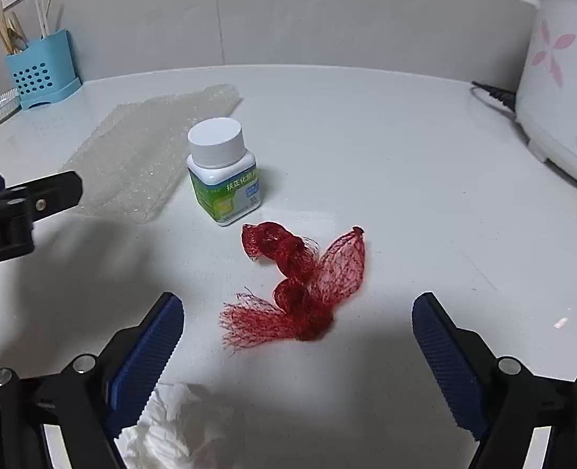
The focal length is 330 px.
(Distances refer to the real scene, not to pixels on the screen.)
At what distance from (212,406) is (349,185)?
0.194 metres

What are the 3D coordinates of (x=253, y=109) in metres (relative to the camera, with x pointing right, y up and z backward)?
(-0.042, 0.145, -0.360)

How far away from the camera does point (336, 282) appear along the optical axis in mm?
185

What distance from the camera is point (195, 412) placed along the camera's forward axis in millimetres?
145

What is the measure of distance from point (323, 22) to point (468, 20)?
21.8cm

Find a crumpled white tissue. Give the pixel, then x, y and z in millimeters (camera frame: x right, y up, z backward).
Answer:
(177,442), at (-54, -100, -127)

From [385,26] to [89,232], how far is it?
453mm

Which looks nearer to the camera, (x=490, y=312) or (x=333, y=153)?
(x=490, y=312)

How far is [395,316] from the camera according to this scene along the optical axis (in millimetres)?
182

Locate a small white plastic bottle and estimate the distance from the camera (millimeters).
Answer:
(223, 172), 206 millimeters

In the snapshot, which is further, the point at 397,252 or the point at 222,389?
the point at 397,252

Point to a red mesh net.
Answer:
(304, 280)

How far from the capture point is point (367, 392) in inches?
6.03

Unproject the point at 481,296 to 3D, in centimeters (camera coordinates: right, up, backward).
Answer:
(12.6, -4.3, -18.4)

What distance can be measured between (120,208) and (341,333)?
0.207 meters

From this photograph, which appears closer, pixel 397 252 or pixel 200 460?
pixel 200 460

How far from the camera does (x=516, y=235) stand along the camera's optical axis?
21.6 cm

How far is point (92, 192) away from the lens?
274 mm

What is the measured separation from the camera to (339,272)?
18.6cm

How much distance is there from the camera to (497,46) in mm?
359
